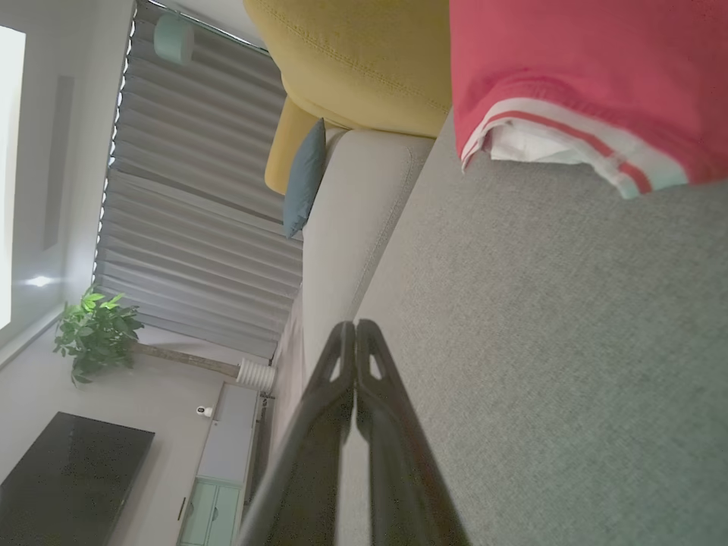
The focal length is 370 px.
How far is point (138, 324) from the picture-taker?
323.7cm

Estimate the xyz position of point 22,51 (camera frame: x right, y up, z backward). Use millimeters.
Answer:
(-2298, 1501, -2435)

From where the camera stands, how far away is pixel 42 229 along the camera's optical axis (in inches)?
127.71

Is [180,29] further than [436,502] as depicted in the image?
Yes

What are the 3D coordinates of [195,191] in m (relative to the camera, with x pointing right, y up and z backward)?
(-1.677, 0.809, -3.713)

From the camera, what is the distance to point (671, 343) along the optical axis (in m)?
0.130

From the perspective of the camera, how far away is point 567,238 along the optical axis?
0.185m

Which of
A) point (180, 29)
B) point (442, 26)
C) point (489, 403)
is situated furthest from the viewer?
point (180, 29)

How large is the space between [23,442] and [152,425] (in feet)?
2.777

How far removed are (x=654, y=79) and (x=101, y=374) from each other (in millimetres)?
4066

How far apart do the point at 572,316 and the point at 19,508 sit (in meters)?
3.111

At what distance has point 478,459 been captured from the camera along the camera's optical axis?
190 mm

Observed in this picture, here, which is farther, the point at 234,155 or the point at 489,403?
the point at 234,155

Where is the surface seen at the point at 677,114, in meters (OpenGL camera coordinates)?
(0.097, 0.049, -0.119)

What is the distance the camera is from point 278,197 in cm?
382.7

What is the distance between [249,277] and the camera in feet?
13.396

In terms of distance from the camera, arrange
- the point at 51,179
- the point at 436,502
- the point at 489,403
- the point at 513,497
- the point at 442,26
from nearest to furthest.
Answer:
the point at 436,502 < the point at 513,497 < the point at 489,403 < the point at 442,26 < the point at 51,179

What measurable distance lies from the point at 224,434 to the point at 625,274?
10.139 ft

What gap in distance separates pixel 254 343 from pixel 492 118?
4522 mm

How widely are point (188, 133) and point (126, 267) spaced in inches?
61.58

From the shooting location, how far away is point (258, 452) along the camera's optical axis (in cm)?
309.2

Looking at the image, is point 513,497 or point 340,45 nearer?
point 513,497

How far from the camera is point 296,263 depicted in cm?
406.3
